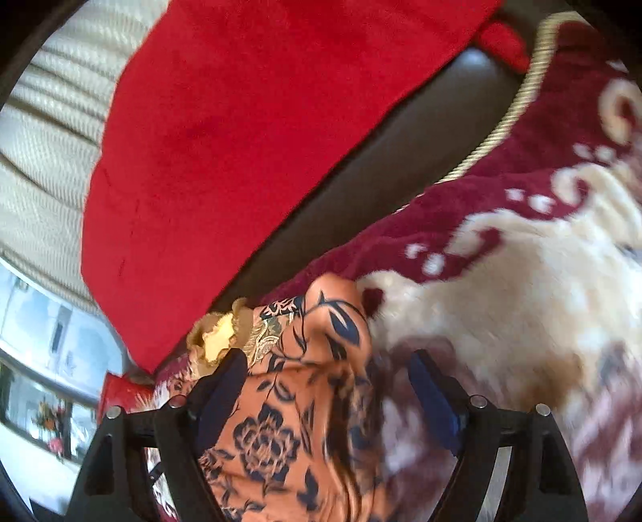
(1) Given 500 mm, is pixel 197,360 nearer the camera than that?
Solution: Yes
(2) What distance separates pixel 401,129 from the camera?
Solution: I'd estimate 210 mm.
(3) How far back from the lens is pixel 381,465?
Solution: Looks like 125 mm.
